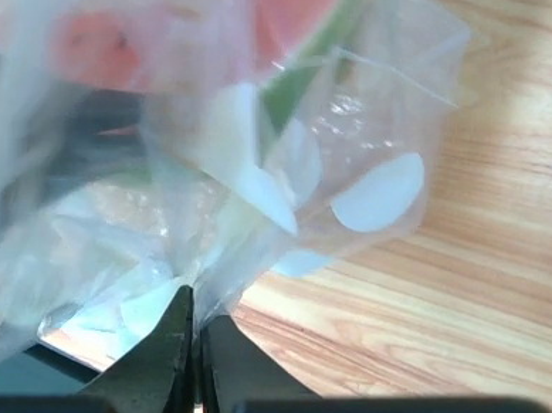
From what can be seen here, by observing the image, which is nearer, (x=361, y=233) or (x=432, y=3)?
(x=432, y=3)

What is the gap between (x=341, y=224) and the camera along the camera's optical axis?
19.0cm

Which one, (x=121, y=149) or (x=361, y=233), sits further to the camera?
(x=361, y=233)

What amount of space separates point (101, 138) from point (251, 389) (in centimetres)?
8.1

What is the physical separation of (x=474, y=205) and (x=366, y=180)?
34 millimetres

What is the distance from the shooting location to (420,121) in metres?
0.177

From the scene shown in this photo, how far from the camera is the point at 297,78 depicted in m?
0.175

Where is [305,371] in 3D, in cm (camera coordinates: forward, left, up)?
(22.1, -1.2, -6.6)

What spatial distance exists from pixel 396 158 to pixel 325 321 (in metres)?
0.070

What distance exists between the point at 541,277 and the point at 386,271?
0.154 ft

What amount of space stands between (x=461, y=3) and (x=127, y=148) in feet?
0.345

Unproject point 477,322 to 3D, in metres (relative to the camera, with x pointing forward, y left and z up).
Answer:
(0.193, -0.067, -0.039)

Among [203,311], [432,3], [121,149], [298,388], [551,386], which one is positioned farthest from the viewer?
[551,386]

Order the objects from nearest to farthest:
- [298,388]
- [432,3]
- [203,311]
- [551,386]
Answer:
[298,388] → [203,311] → [432,3] → [551,386]

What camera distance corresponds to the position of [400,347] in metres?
0.204

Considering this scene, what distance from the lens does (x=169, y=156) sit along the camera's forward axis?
151mm

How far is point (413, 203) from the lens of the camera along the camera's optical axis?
7.24 inches

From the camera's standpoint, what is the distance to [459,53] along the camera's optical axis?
171 millimetres

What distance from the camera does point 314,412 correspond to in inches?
1.30

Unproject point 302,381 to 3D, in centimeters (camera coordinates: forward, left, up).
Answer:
(22.3, -1.1, -7.0)

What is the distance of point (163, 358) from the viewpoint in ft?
0.296

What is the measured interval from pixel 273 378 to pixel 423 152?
114 millimetres
